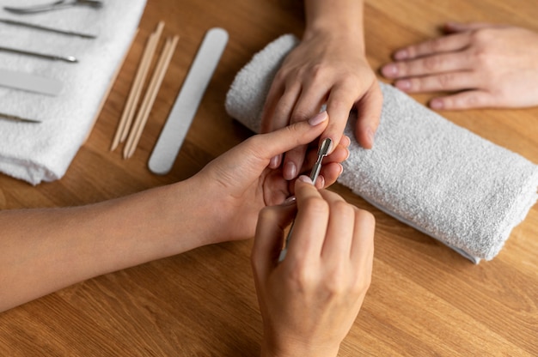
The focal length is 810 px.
If I drew a straight line from the white nail file at (187, 101) to the metal manicure tool at (314, 178), how long would it be?
A: 15.9 inches
B: 8.1 inches
C: 4.1 inches
B
Which object has the greater depth, the white nail file at (187, 101) or the metal manicure tool at (314, 178)?
A: the metal manicure tool
B: the white nail file
B
Depth reading at pixel (186, 39)?
A: 70.7 inches
B: 34.4 inches
C: 145.3 inches
D: 298.6 inches
B
From where this photo was taken, how far away is pixel (411, 296)?
A: 41.9 inches
B: 29.2 inches
C: 60.3 inches
B
Guess how far pixel (103, 148) is from the lens.
A: 66.1 inches
B: 32.2 inches
B
